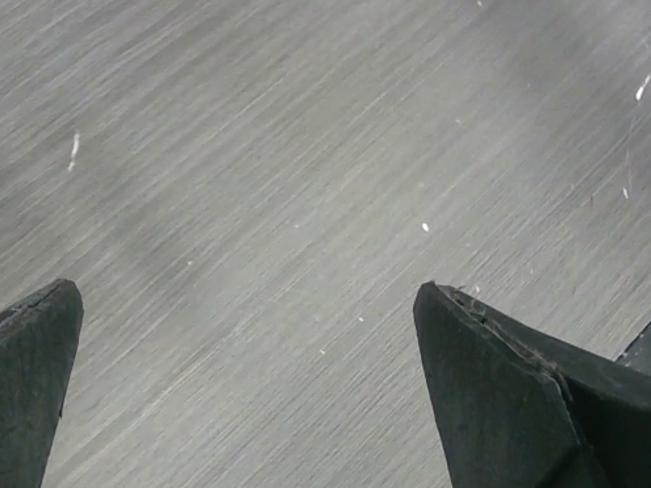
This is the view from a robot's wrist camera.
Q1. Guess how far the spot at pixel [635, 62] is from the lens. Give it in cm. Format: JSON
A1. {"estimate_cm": 48.6}

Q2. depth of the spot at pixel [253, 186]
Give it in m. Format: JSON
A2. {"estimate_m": 0.365}

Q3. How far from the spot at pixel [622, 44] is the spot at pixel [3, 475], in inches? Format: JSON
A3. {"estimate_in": 20.8}

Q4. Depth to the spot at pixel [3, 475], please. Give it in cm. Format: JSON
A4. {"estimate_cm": 9.7}

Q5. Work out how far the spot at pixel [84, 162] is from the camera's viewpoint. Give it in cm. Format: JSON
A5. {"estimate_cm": 32.6}

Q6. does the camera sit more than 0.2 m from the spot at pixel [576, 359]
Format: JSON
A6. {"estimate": false}

